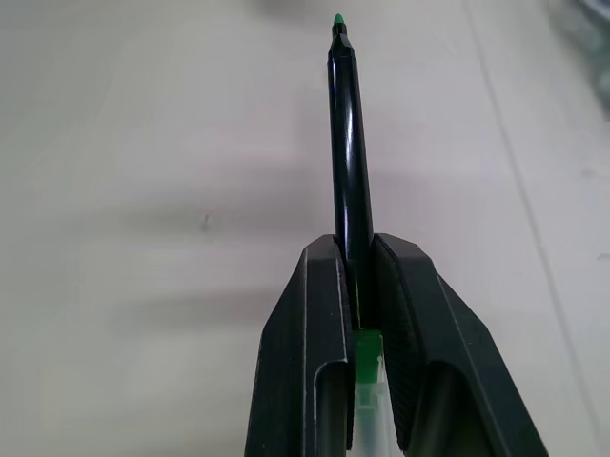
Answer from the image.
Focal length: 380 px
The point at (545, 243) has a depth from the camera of 30 centimeters.
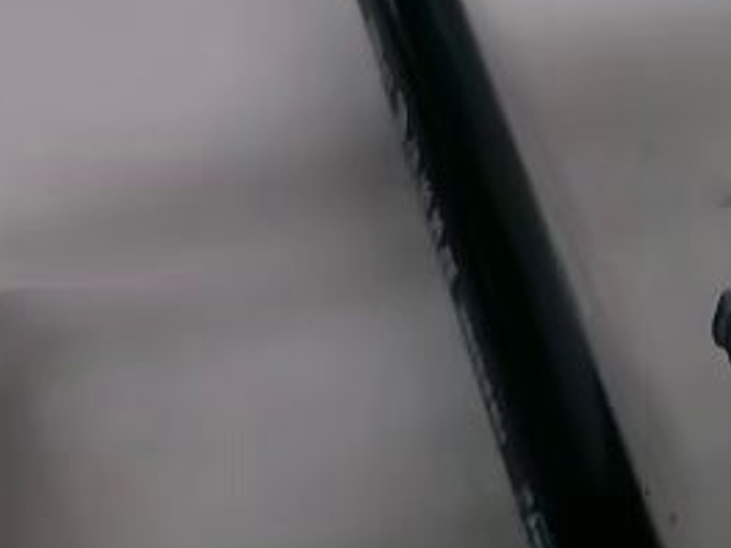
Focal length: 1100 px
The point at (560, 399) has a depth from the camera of 11 centimeters.
